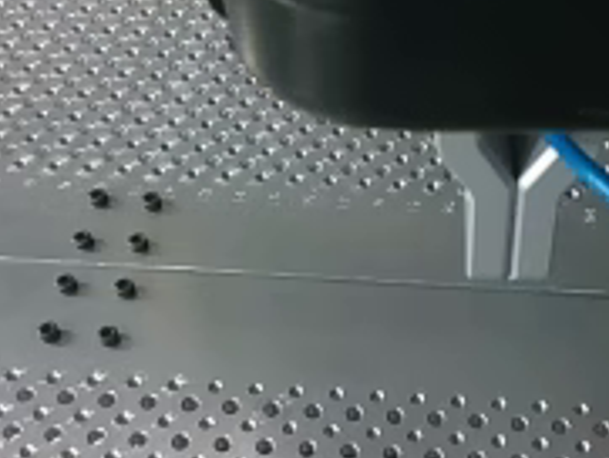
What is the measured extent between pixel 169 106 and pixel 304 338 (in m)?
0.19

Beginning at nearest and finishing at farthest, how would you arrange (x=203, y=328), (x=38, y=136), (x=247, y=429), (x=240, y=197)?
(x=247, y=429), (x=203, y=328), (x=240, y=197), (x=38, y=136)

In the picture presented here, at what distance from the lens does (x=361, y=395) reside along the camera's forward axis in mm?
501

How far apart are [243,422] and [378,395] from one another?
0.07 meters

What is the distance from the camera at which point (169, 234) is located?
0.57m

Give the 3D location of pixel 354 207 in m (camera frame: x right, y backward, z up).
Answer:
(0.028, -0.578, 0.012)

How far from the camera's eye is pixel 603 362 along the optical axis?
19.68 inches

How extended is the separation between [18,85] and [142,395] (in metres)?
0.25

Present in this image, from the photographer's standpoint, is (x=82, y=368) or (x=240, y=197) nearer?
(x=82, y=368)

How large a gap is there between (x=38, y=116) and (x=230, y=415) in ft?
0.81

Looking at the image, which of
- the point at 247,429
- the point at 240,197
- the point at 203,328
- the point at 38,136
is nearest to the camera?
the point at 247,429

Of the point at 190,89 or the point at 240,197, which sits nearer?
the point at 240,197

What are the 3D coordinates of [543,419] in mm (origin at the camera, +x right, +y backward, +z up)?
(115, -483, -92)

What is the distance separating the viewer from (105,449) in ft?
1.62

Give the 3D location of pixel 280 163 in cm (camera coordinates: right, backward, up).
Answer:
(-1.4, -60.4, 3.8)

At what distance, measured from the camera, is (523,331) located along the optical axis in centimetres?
51.5

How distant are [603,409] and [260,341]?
17.4 cm

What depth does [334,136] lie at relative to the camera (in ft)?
2.01

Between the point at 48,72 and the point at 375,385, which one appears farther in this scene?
the point at 48,72

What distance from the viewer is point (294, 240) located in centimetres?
56.6

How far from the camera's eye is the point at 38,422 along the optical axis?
1.667 feet

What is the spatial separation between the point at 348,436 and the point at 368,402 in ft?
0.07

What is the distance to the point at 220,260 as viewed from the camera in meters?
0.56
